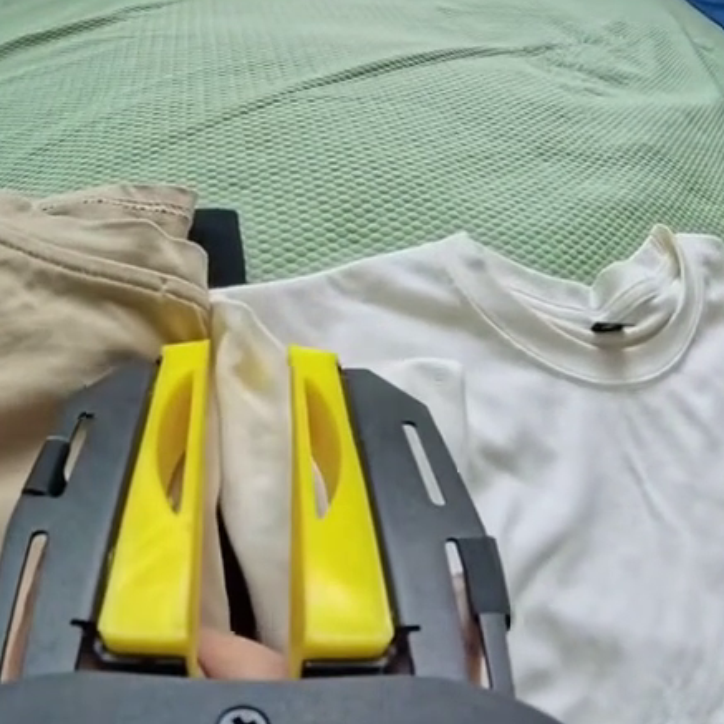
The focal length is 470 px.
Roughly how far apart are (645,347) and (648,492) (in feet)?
0.337

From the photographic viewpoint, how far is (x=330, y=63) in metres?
0.449

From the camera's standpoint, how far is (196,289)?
191mm

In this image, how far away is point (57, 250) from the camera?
0.546ft

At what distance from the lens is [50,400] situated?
0.151 m

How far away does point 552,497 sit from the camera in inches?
10.14

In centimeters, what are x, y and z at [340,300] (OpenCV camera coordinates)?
(-1.3, -3.9, 29.7)

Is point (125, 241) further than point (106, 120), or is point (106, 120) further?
point (106, 120)

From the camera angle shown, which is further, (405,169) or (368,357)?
(405,169)

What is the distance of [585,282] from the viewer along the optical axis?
1.119ft

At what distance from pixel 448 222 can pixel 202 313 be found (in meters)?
0.224

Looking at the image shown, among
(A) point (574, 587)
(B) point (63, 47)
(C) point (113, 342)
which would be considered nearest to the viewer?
(C) point (113, 342)

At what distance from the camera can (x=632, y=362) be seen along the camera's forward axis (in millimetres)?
308

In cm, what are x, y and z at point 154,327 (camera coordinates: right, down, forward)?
(-8.2, -1.5, 17.3)

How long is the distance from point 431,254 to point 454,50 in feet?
1.214

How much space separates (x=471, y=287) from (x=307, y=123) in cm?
21.0

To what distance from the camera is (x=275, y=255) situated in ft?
1.007

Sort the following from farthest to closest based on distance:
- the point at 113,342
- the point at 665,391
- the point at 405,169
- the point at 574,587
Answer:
1. the point at 405,169
2. the point at 665,391
3. the point at 574,587
4. the point at 113,342

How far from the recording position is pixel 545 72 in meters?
0.528

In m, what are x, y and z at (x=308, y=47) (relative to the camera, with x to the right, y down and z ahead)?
(-0.044, -0.364, 0.470)

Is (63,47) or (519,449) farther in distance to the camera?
(63,47)

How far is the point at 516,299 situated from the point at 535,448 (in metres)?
0.103

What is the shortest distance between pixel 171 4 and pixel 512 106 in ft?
1.667
